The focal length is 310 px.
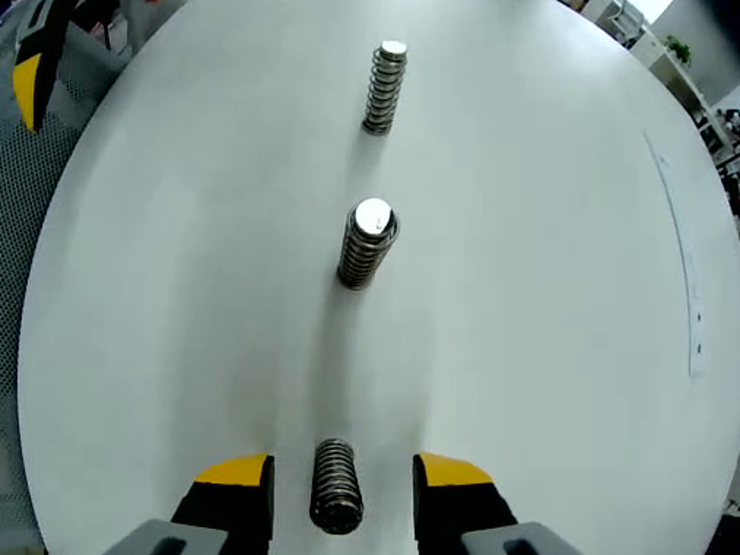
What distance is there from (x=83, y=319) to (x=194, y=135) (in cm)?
12.4

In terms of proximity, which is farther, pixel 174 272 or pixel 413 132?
pixel 413 132

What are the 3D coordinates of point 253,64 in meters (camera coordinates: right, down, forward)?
(-0.077, -0.153, 0.168)

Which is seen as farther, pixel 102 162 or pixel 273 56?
pixel 273 56

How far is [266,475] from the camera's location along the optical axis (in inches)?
3.11

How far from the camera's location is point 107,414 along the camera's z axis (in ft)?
0.337

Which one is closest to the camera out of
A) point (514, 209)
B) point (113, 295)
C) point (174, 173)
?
point (113, 295)

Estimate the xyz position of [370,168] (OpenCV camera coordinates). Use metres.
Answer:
(0.001, -0.057, 0.155)

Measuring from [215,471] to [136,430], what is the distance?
0.072 metres

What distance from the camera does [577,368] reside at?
14.6 cm

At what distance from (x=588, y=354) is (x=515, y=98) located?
0.629ft

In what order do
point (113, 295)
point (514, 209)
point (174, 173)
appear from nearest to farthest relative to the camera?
point (113, 295) < point (174, 173) < point (514, 209)

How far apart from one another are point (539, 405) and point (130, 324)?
21.6cm

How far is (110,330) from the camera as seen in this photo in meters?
0.114

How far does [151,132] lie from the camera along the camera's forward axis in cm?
14.5

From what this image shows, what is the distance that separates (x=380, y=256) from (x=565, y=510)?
195mm

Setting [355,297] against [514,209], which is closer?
[355,297]

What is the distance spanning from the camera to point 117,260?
0.406ft

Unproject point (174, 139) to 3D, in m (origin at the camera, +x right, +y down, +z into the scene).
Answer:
(-0.115, -0.088, 0.146)

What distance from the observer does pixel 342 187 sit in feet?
0.492

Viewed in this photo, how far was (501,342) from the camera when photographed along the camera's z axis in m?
0.142

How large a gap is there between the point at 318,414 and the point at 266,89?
7.45 inches

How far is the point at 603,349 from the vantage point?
0.152 metres
